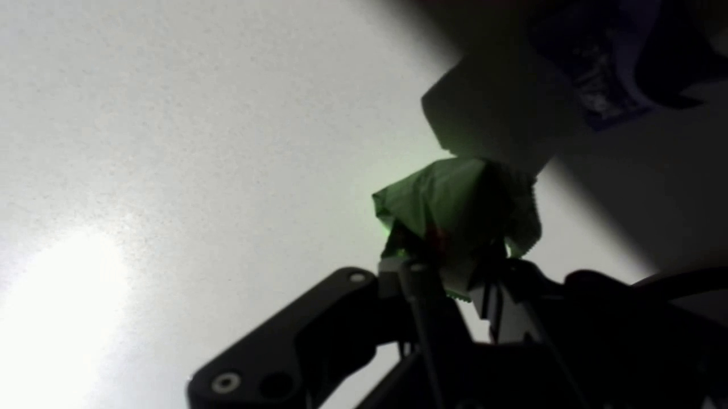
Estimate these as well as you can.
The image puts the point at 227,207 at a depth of 18.7 centimetres.
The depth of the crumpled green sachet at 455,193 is 13.5 centimetres.
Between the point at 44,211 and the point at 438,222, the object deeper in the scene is the point at 44,211.
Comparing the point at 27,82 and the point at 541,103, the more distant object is the point at 541,103.
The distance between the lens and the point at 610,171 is 20.3 centimetres.
